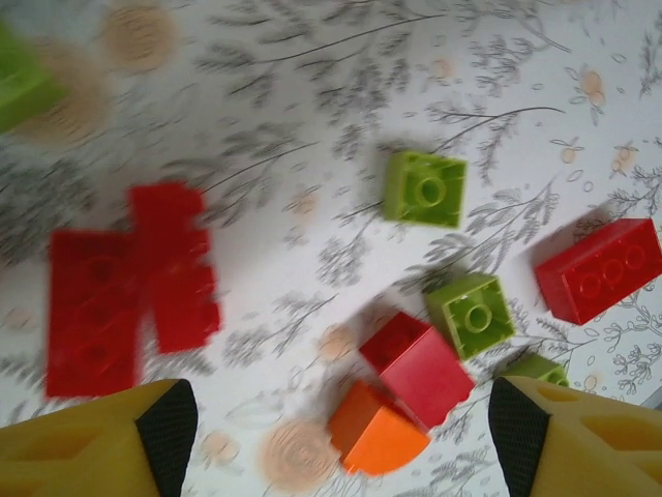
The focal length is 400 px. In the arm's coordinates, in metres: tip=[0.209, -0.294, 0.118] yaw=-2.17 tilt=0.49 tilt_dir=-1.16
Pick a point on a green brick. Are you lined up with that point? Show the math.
Green brick: pixel (424, 194)
Where the gripper would land: (281, 314)
Error right in the image ≈ 0.062 m
Error up in the image ≈ 0.056 m
Image right, in the arm's axes = (cos(yaw), sin(yaw)) = (cos(-2.17), sin(-2.17)) = (-0.564, -0.826)
Image up, in the arm's axes = (-sin(yaw), cos(yaw)) = (0.826, -0.564)
Move = error right * image right + error up * image up = 0.062 * (-0.564, -0.826) + 0.056 * (0.826, -0.564) = (0.011, -0.083) m
New position = tip + move = (0.209, -0.294) + (0.011, -0.083) = (0.220, -0.377) m
Distance to move = sqrt(0.011^2 + (-0.083)^2) = 0.084 m
Lined up (within 0.02 m)? 0.084 >= 0.02, so no
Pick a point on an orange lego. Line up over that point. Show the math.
Orange lego: pixel (375, 437)
Where the gripper would land: (281, 314)
Error right in the image ≈ 0.035 m
Error up in the image ≈ -0.050 m
Image right, in the arm's axes = (cos(yaw), sin(yaw)) = (cos(-2.17), sin(-2.17)) = (-0.564, -0.826)
Image up, in the arm's axes = (-sin(yaw), cos(yaw)) = (0.826, -0.564)
Move = error right * image right + error up * image up = 0.035 * (-0.564, -0.826) + (-0.050) * (0.826, -0.564) = (-0.061, -0.001) m
New position = tip + move = (0.209, -0.294) + (-0.061, -0.001) = (0.148, -0.295) m
Distance to move = sqrt((-0.061)^2 + (-0.001)^2) = 0.061 m
Lined up before the move (within 0.02 m)? 0.061 >= 0.02, so no
